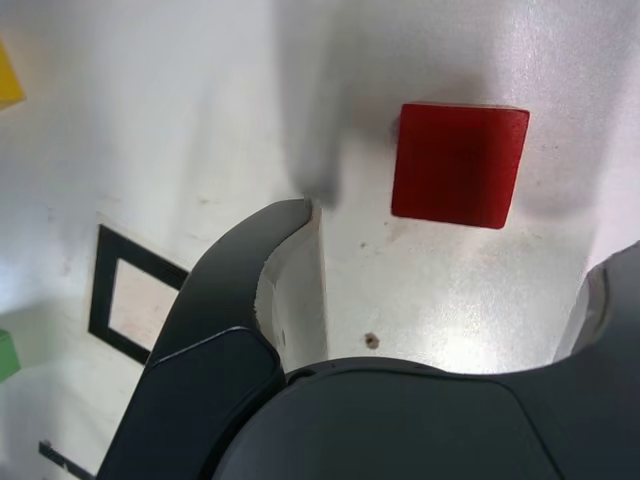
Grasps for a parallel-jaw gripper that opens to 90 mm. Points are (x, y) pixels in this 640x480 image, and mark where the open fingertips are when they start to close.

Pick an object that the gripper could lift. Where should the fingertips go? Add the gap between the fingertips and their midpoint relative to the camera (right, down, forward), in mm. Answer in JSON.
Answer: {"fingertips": [[378, 152], [540, 163]], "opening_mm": 65, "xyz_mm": [58, -34, 162]}

